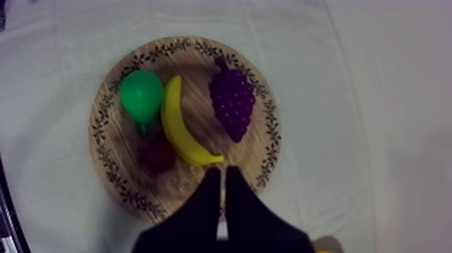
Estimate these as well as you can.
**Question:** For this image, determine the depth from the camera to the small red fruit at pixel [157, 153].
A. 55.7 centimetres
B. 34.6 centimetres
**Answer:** B

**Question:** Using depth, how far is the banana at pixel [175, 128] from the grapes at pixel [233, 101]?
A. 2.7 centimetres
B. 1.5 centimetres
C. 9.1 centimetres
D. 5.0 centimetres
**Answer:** C

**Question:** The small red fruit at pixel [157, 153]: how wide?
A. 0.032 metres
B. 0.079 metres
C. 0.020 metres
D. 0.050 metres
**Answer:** D

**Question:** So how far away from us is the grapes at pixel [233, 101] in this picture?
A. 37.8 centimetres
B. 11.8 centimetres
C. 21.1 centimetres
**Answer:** A

